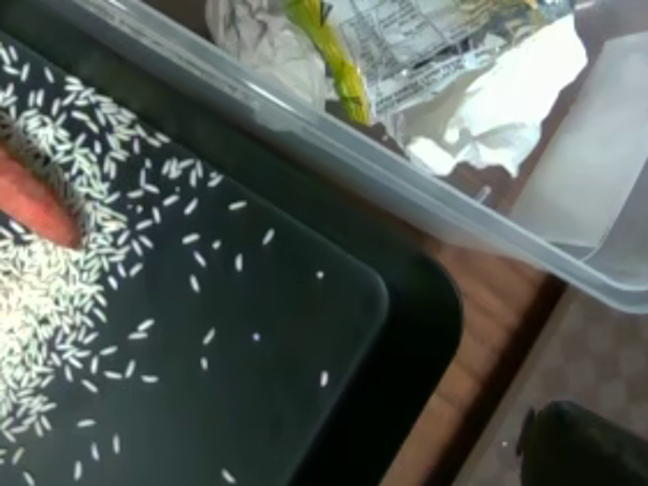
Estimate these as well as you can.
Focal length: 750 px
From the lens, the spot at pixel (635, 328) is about 36.0 cm away.
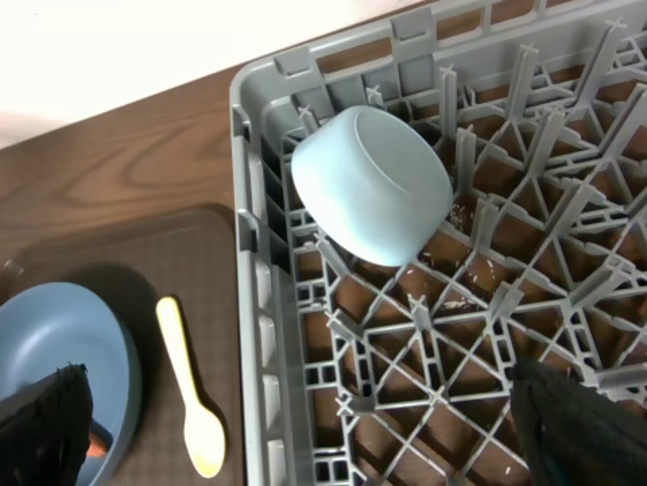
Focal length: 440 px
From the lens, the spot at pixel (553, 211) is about 32.2 cm away.
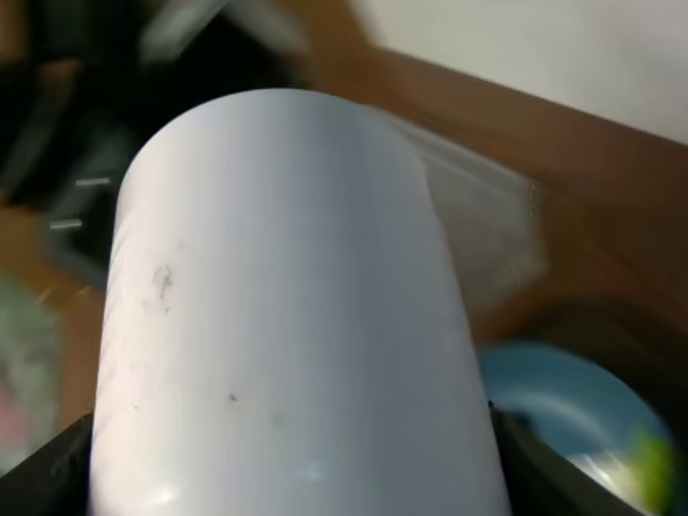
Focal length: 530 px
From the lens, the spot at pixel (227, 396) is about 6.9 cm away.
